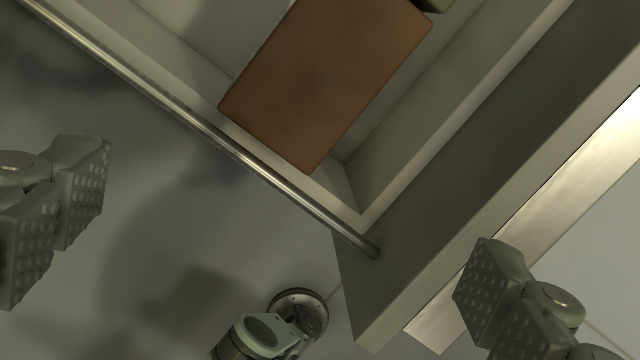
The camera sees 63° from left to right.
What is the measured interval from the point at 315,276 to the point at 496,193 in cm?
50.8

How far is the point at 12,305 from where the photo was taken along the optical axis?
107mm

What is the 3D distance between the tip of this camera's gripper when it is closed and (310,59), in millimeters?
194

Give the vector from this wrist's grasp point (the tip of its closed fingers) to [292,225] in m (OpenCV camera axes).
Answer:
(-0.031, 0.050, 0.596)

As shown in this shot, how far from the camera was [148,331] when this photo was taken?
2.577ft

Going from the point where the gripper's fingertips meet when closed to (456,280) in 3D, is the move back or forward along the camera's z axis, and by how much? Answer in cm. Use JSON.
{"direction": "forward", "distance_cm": 16.2}

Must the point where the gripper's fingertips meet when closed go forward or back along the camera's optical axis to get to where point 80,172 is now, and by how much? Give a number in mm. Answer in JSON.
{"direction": "back", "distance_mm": 24}

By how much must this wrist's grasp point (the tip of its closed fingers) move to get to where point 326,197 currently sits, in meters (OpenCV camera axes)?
(0.012, -0.001, 0.247)

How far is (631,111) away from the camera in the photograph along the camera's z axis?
28.3cm

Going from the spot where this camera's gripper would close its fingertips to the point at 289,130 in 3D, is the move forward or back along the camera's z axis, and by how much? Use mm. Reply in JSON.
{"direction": "forward", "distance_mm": 187}

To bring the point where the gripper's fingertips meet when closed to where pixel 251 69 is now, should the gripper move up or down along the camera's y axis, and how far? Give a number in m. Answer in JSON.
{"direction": "up", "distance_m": 0.082}

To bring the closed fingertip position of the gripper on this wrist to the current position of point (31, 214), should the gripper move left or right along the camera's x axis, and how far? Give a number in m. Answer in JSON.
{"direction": "left", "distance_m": 0.049}

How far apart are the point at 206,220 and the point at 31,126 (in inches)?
9.96

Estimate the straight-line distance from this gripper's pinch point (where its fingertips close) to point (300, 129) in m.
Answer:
0.193

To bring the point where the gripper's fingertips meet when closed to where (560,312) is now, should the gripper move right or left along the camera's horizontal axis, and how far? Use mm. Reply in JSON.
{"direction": "right", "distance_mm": 65}

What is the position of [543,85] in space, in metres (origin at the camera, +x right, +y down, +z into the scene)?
(0.138, -0.058, 0.324)

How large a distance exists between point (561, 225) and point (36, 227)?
0.913 ft

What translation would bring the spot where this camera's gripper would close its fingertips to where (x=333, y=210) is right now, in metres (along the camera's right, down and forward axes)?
(0.018, 0.008, 0.251)

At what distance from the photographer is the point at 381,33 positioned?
0.319 meters

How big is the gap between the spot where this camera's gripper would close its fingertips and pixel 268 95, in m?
0.192
